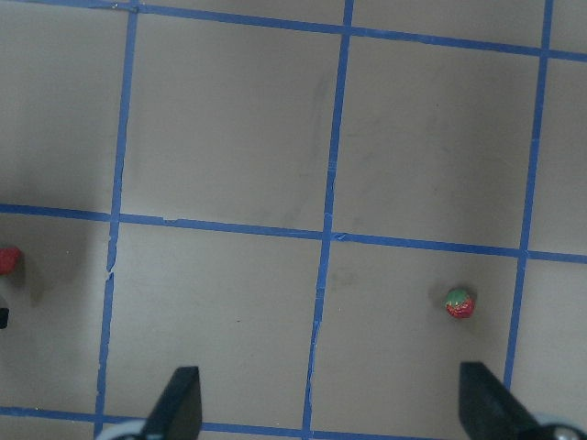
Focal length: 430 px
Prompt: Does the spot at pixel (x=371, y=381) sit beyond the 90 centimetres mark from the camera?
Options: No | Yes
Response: No

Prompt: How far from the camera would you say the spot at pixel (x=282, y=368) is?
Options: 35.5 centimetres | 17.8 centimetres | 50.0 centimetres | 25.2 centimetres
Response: 50.0 centimetres

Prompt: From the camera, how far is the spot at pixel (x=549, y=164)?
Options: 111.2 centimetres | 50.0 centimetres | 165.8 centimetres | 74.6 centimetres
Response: 50.0 centimetres

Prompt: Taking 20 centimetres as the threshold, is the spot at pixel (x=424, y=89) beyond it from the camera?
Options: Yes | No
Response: Yes

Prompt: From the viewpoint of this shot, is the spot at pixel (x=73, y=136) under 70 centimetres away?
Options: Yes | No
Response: Yes

